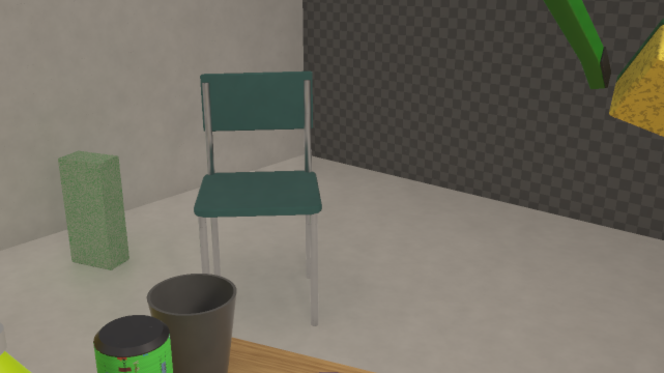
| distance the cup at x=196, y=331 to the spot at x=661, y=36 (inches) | 16.6 |
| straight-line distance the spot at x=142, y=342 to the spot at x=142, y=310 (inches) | 86.5 |
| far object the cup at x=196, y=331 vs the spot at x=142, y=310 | spot at x=142, y=310 |
